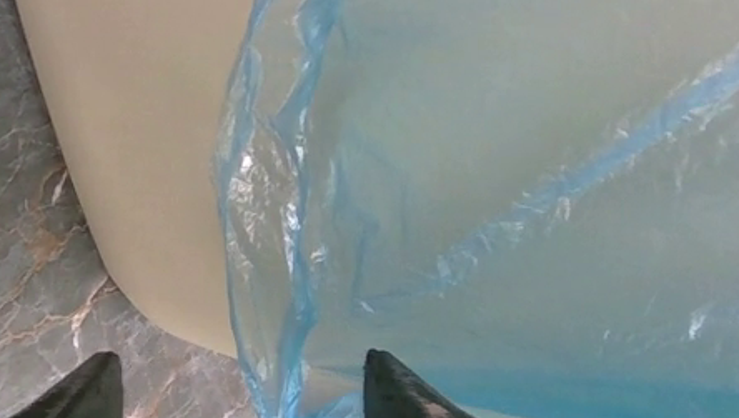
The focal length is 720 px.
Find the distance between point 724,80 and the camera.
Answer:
13.7 centimetres
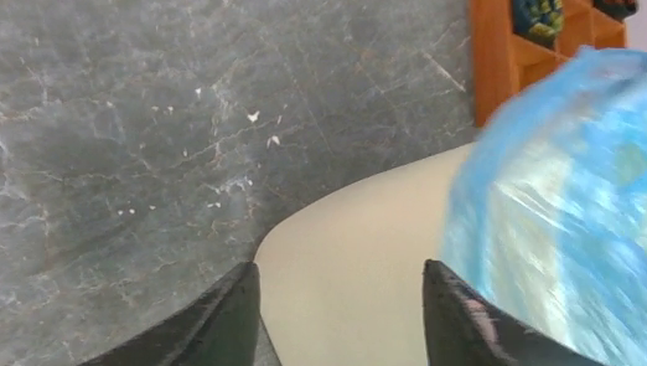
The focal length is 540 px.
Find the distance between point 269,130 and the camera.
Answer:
42.4 centimetres
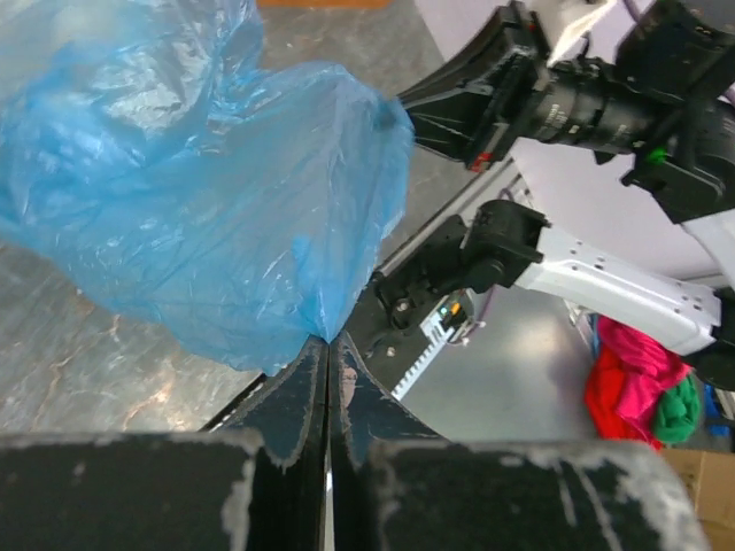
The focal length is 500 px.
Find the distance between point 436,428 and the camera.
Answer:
59.6 centimetres
